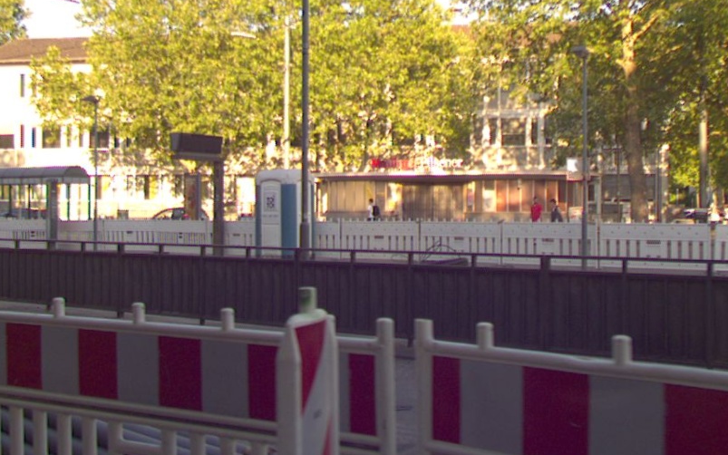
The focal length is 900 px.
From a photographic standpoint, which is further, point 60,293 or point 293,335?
point 60,293

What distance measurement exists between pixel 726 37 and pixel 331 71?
21257 millimetres

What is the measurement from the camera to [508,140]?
67.1 metres

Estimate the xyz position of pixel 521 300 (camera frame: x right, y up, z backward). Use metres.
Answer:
(1.43, -0.65, -8.35)

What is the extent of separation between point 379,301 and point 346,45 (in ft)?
138

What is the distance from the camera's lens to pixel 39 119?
187ft

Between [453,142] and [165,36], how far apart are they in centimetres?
1830

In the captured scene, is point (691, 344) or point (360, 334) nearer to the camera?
point (691, 344)

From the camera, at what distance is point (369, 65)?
5282 cm

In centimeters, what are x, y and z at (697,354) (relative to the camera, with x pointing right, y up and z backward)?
(272, -101, -750)

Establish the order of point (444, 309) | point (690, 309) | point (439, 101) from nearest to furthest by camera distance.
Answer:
point (690, 309) < point (444, 309) < point (439, 101)

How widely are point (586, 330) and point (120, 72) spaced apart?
5025 centimetres

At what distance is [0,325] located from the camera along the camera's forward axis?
11.3 meters

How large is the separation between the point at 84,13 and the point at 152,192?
15.3 metres

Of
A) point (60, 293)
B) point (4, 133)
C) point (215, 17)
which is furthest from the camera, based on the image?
point (4, 133)

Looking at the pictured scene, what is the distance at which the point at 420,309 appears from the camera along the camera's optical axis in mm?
8969

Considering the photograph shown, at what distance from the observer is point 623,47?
37.4 meters

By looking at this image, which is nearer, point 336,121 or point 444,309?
point 444,309

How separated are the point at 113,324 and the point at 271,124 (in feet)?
140

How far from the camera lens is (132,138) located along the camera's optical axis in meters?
53.7

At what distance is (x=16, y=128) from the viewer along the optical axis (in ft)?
219

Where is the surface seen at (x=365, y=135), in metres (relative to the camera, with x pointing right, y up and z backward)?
(0.09, 5.51, -55.47)

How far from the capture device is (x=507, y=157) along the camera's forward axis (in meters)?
61.2
